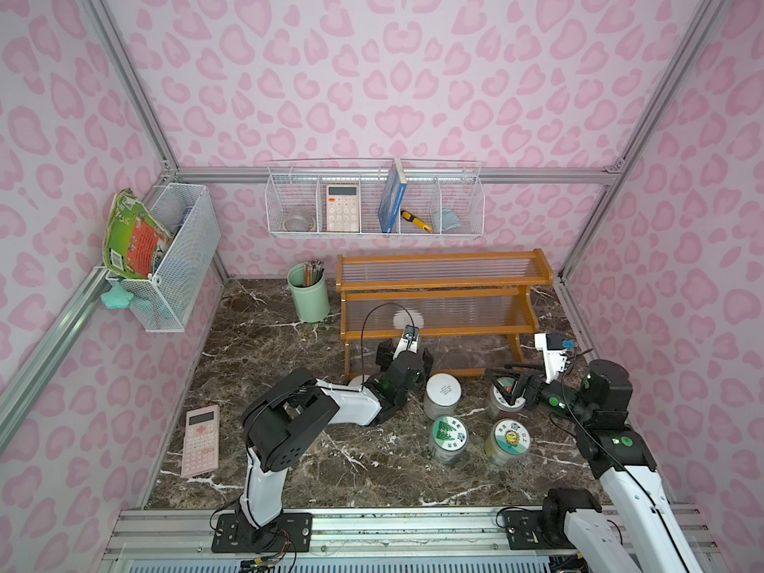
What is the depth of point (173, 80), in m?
0.813
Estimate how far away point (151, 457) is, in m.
0.883
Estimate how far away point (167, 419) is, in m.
0.961
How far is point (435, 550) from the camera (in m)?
0.733
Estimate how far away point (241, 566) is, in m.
0.719
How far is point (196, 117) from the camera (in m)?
0.872
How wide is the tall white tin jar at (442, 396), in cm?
8.2
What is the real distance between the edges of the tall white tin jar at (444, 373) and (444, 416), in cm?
10.0
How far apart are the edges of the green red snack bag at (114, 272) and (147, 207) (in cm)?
17.6
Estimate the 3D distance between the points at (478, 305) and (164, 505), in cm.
98.3
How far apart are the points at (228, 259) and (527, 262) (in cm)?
94.0
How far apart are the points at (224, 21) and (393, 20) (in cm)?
34.8
